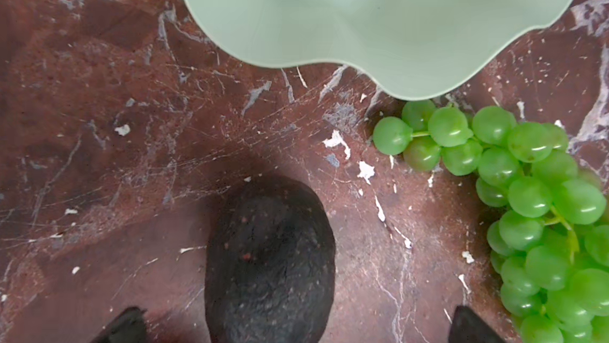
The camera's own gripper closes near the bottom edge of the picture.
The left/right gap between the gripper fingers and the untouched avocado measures 0.4 inches to the left.
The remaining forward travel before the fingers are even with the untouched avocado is 1.3 inches.
